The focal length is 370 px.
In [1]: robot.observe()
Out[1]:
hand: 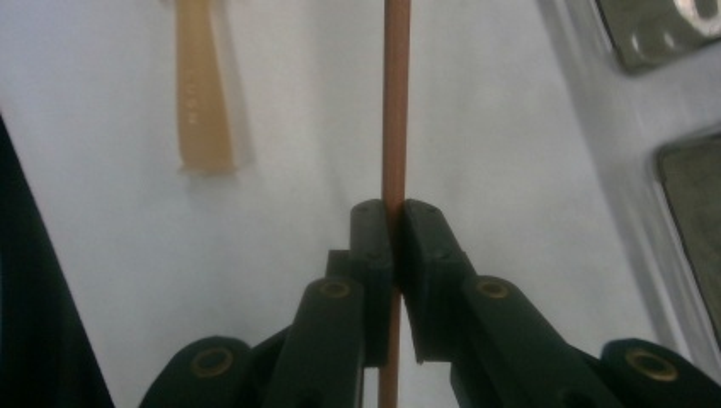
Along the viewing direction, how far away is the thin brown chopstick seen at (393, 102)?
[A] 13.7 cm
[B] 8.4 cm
[B] 8.4 cm
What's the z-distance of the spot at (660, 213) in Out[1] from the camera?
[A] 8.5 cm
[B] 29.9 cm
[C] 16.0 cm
[C] 16.0 cm
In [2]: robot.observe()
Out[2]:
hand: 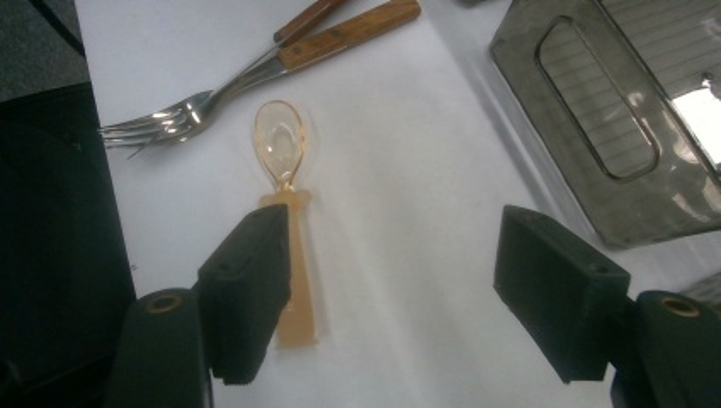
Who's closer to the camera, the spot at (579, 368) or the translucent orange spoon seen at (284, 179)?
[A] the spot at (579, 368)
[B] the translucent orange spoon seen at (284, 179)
[A] the spot at (579, 368)
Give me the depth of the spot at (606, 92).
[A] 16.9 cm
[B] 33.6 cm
[A] 16.9 cm
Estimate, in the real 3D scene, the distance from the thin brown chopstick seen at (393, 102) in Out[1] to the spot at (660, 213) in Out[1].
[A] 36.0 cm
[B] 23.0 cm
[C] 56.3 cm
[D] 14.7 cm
[D] 14.7 cm
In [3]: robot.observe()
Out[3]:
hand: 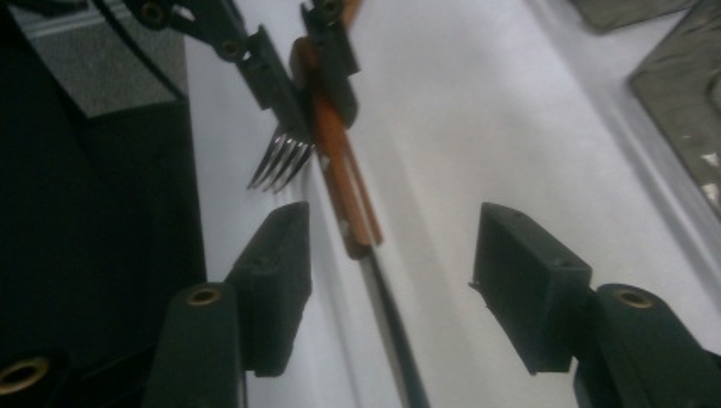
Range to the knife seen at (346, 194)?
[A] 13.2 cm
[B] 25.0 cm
[A] 13.2 cm
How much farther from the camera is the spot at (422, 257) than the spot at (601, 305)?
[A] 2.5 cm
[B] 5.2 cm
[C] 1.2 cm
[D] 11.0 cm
[D] 11.0 cm
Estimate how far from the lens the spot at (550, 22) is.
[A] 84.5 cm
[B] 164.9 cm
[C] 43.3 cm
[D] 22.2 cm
[D] 22.2 cm
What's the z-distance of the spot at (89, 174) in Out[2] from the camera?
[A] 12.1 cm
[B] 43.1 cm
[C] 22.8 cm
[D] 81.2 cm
[C] 22.8 cm
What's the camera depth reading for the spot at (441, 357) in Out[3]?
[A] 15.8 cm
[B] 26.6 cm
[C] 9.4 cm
[A] 15.8 cm
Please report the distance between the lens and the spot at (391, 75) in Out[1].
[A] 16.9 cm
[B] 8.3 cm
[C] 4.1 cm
[B] 8.3 cm
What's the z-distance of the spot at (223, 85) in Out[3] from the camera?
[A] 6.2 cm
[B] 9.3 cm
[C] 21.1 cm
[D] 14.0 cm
[C] 21.1 cm
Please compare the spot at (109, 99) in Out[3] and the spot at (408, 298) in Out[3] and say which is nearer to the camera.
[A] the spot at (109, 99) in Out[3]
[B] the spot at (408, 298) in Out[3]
[B] the spot at (408, 298) in Out[3]
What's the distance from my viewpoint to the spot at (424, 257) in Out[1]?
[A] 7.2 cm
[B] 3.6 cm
[A] 7.2 cm
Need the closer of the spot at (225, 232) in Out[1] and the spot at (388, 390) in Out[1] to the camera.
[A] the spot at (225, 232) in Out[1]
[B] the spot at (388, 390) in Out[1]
[B] the spot at (388, 390) in Out[1]
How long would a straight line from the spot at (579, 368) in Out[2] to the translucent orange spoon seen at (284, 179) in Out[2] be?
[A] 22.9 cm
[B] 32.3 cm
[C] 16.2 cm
[C] 16.2 cm
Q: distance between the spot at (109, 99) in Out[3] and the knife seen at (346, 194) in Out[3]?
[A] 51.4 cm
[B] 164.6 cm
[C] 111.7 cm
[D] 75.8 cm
[C] 111.7 cm
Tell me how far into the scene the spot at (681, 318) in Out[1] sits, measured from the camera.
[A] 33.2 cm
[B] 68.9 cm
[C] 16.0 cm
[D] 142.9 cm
[C] 16.0 cm
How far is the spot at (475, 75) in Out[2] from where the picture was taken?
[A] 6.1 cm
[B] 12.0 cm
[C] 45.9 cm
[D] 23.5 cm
[D] 23.5 cm
